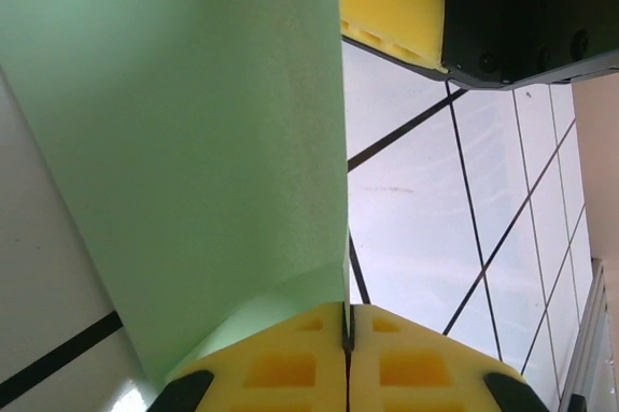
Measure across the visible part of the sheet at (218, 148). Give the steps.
Physical size ≈ 7.9 cm
Opposite edges: (40, 148), (345, 148)
Size in the image = 345 - 40 = 305 px
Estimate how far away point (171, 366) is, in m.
0.09
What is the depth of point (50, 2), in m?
0.08
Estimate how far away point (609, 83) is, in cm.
47.0
